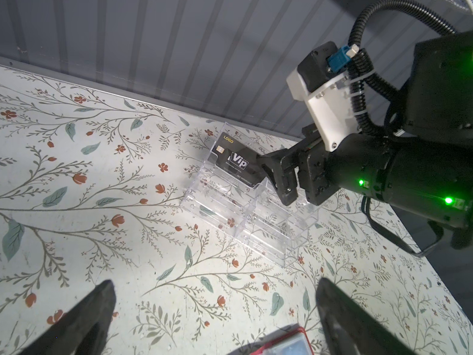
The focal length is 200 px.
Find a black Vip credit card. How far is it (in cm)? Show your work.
Location: (237, 156)
Edges: (230, 174), (248, 147)
Size in the image = sqrt((248 - 230)^2 + (174 - 147)^2) = 32 px
True size ≈ 4.8 cm
Distance from the camera = focal length * true size / size in the image = 200 * 4.8 / 32 = 30.0 cm
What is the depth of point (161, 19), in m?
0.339
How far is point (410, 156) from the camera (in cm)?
15.8
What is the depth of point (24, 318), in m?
0.180
